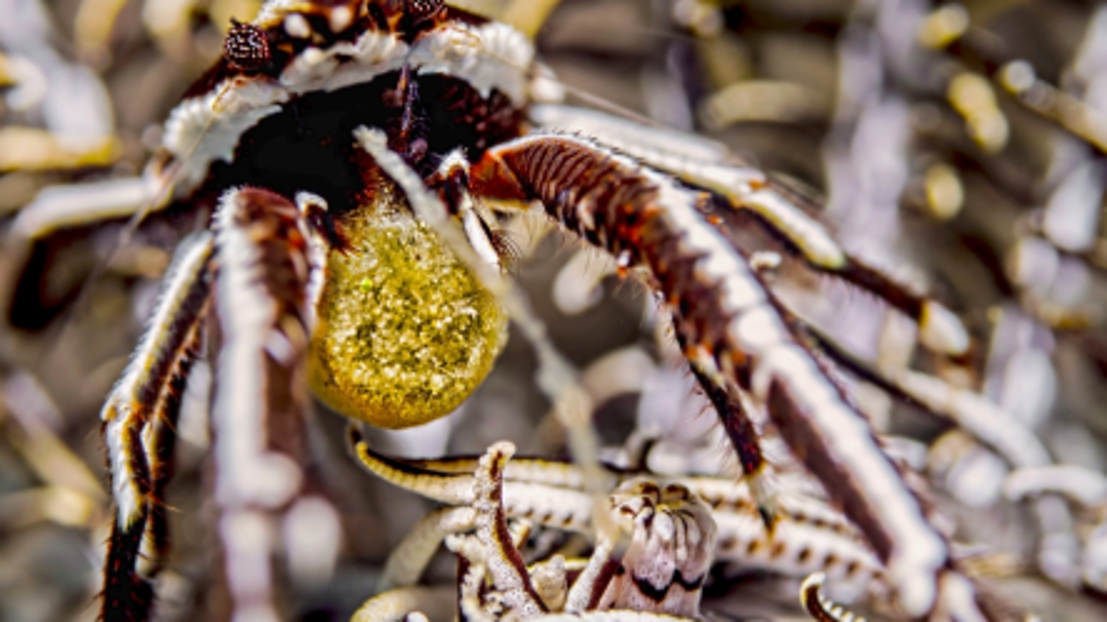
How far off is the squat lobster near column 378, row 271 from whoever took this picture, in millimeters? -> 26 mm.
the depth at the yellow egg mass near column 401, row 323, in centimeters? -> 2.6 cm.
